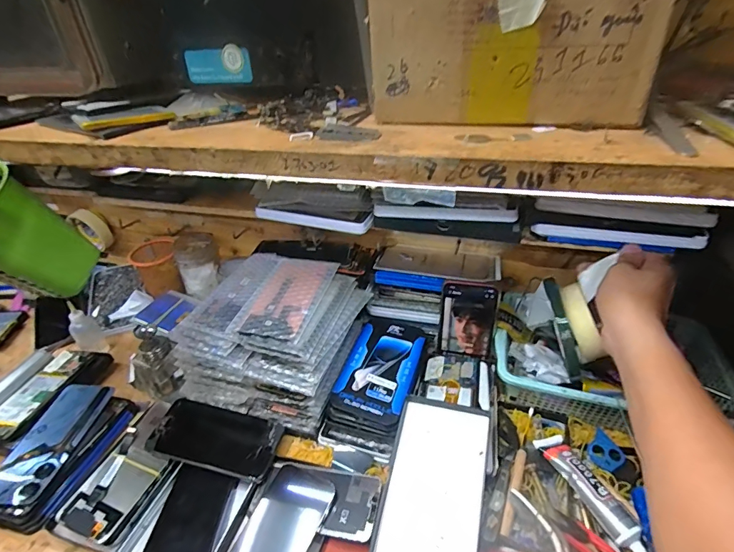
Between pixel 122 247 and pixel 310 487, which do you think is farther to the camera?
pixel 122 247

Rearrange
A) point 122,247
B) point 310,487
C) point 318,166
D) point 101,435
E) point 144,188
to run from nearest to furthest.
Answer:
point 318,166 → point 310,487 → point 101,435 → point 144,188 → point 122,247

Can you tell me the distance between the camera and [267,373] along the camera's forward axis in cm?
49.2

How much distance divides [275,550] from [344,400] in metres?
0.17

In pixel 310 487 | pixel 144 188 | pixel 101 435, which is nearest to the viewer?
pixel 310 487

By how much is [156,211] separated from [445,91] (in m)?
0.65

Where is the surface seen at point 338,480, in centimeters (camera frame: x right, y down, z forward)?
(-3.3, 23.0, 46.2)

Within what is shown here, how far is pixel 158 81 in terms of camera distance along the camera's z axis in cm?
36.8

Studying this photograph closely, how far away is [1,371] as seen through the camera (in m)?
0.64

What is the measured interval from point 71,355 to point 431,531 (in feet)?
1.92

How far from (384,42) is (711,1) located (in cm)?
27.7

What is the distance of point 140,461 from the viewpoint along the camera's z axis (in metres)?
0.48

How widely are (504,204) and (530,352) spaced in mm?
214

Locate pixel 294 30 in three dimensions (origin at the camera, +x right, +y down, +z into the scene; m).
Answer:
(-0.055, -0.188, 0.314)

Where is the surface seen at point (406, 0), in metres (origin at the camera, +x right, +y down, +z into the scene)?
(0.023, -0.160, 0.239)

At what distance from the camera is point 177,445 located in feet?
1.64

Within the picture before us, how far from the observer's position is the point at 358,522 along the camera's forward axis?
1.394 ft

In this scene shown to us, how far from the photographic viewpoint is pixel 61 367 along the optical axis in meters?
0.62

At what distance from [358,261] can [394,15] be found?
415 millimetres

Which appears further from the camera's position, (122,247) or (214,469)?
(122,247)

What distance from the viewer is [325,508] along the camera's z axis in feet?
1.43

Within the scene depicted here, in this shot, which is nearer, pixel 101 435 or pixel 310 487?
pixel 310 487

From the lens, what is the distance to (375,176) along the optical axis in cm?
24.7
